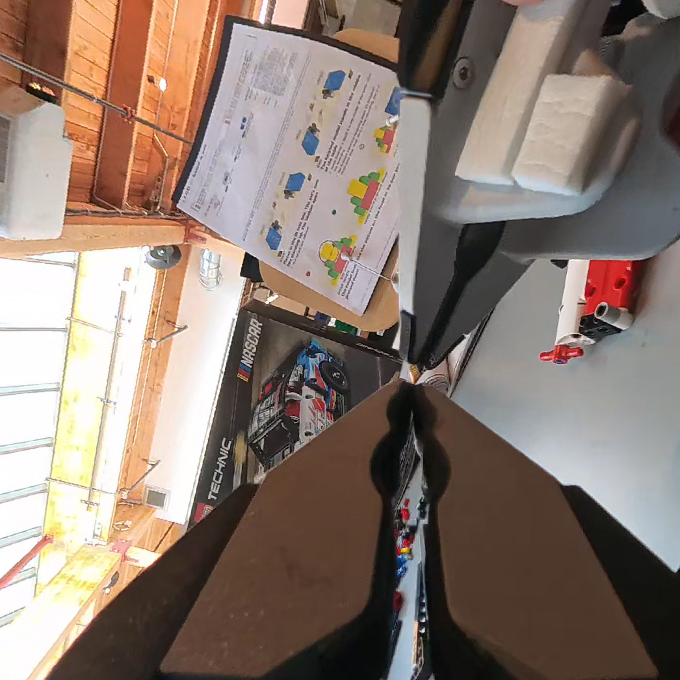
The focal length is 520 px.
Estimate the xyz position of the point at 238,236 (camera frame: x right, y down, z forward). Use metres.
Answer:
(-0.134, -0.136, 0.837)

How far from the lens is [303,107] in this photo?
784mm

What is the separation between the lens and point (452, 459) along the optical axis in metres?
0.096

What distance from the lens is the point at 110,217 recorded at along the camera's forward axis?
5321 millimetres

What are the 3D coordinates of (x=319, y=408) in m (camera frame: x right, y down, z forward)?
(-0.021, 0.114, 0.808)

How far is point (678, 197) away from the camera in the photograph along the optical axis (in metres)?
0.113

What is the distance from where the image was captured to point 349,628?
0.064m

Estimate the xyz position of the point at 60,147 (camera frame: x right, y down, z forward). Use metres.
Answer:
(-1.480, -0.991, 3.425)

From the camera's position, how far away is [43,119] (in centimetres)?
326.8

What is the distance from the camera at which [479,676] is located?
0.199 feet

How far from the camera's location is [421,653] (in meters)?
0.308

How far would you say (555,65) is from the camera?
0.111 metres
